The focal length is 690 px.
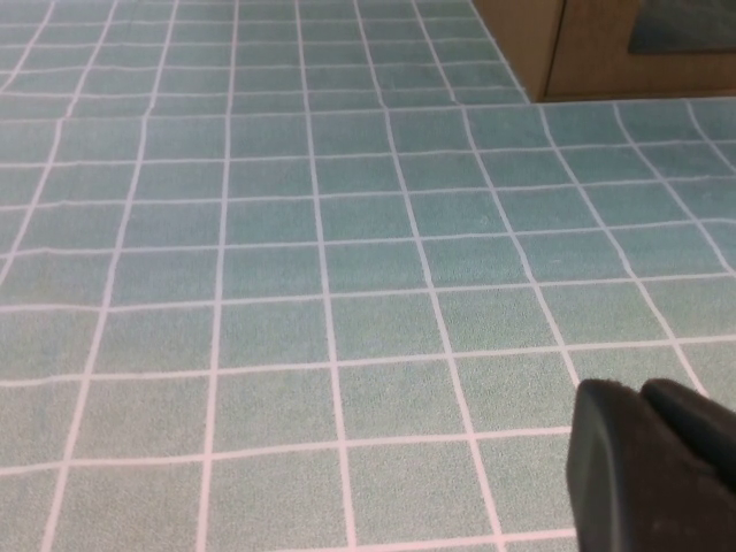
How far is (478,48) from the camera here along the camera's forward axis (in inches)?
21.57

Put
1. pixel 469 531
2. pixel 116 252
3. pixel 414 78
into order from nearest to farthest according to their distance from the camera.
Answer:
pixel 469 531 < pixel 116 252 < pixel 414 78

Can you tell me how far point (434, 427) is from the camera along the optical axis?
26.4 centimetres

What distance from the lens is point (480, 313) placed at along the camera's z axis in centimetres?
31.3

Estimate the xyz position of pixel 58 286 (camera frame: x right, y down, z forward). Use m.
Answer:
(-0.137, 0.001, 0.318)

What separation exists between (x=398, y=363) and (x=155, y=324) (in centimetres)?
10.6

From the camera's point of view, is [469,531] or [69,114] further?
[69,114]

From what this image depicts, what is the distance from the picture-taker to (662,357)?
0.30 metres

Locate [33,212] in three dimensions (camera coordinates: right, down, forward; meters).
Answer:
(-0.168, -0.038, 0.362)

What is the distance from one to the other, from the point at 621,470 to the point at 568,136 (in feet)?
1.27

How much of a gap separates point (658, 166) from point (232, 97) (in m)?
0.27

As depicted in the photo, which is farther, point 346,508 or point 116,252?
point 116,252

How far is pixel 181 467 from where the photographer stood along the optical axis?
24.7 cm

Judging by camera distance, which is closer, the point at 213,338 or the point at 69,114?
the point at 213,338

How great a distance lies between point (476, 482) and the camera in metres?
0.25

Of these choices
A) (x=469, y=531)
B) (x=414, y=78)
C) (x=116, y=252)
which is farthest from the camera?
(x=414, y=78)

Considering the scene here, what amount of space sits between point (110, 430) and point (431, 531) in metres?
0.12

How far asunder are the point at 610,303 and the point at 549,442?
3.55 inches

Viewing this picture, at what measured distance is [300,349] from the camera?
0.960 ft

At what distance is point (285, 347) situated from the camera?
0.961ft

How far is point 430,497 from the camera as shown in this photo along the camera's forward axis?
241 millimetres

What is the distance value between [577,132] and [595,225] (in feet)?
0.33

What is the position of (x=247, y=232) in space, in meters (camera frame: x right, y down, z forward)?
(-0.057, -0.027, 0.354)
